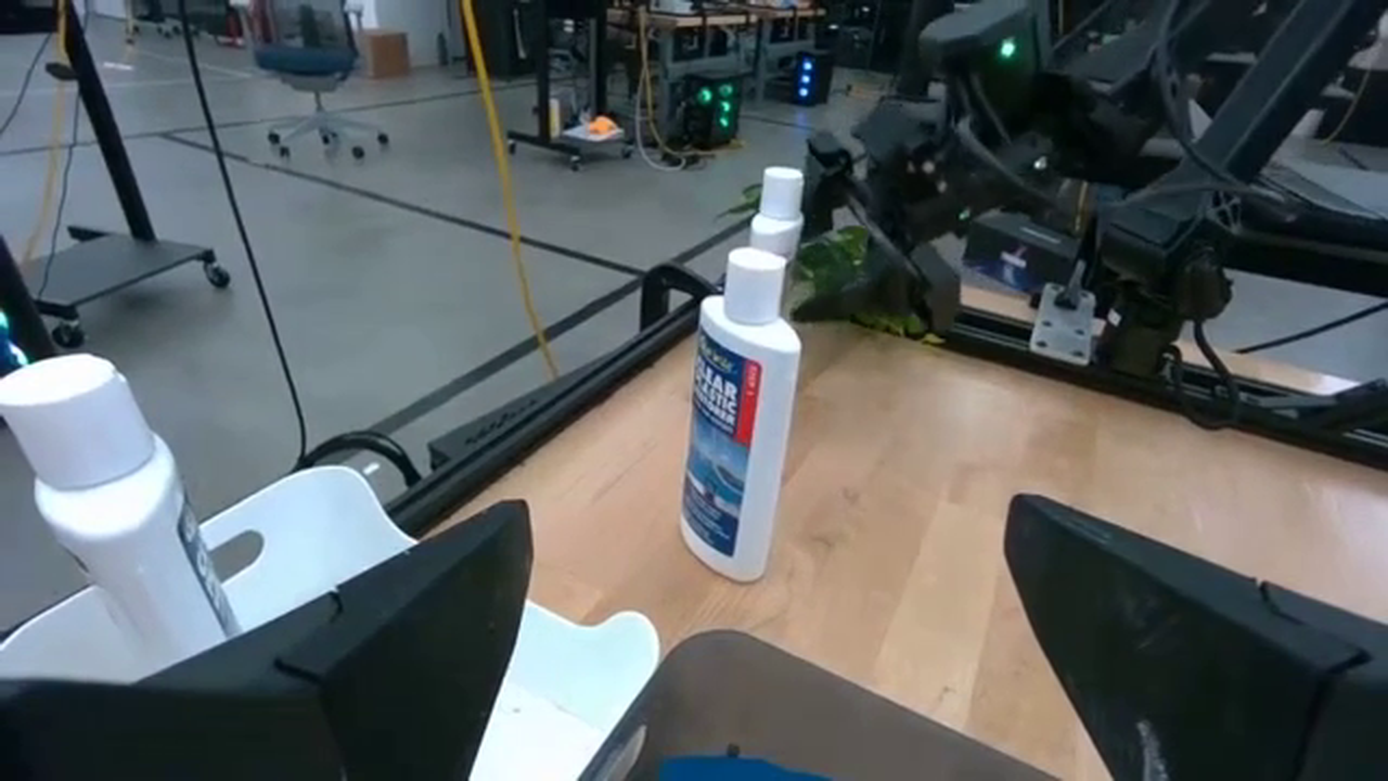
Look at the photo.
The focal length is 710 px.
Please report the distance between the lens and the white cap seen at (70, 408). 18.2 centimetres
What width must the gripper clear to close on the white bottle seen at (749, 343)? 5.1 centimetres
